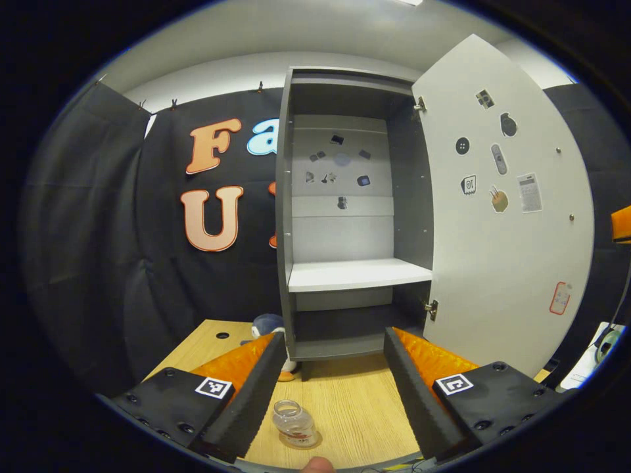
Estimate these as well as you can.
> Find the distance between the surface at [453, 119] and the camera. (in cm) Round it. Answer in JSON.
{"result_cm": 32}
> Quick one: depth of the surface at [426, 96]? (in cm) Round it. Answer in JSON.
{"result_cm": 38}
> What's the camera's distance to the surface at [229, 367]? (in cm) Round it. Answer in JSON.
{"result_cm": 9}
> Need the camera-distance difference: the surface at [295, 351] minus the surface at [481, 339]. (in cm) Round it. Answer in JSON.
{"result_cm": 18}
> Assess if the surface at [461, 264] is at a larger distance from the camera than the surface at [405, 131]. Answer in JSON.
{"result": false}
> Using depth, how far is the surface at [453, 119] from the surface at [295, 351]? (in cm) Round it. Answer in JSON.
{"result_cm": 71}
